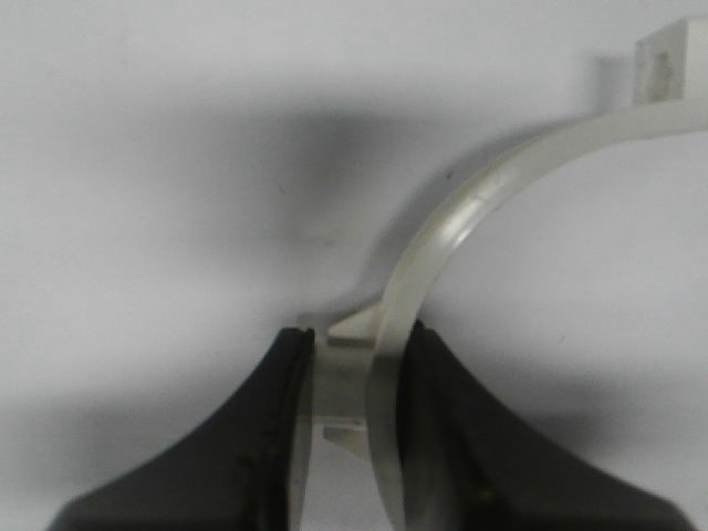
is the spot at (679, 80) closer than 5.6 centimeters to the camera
No
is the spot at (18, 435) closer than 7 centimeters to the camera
No
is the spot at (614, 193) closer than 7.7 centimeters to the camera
No
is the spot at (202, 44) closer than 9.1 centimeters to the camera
No
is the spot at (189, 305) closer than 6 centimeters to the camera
No
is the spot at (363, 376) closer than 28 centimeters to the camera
Yes
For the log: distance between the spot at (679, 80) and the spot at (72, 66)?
I get 12.9 centimeters.
